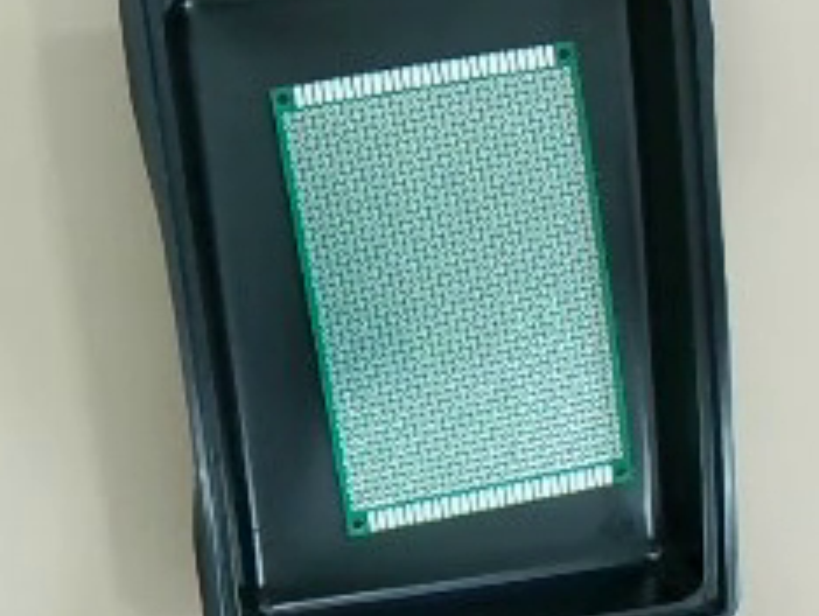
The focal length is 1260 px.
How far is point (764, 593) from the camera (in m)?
0.351
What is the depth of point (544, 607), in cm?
32.9
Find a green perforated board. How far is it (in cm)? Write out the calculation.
Pixel: (435, 176)
Endpoints: (422, 63), (495, 505)
Size in the image = √((495 − 422)² + (505 − 63)²) = 448 px
Actual size ≈ 11.9 cm
Distance from the camera = focal length × actual size ÷ size in the image = 1260 × 11.9 ÷ 448 = 33.5 cm
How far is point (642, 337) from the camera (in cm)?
32.9
